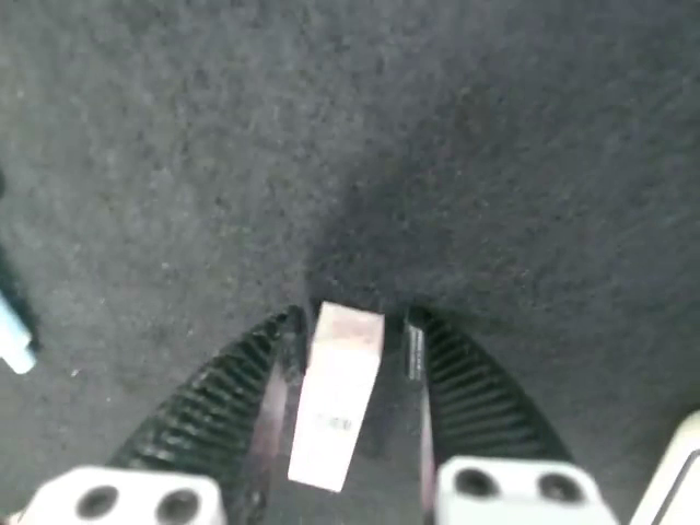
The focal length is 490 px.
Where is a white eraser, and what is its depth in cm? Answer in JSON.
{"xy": [348, 338], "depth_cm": 11.6}
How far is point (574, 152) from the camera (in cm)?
9.1
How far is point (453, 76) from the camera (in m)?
0.09
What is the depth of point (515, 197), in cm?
9.8
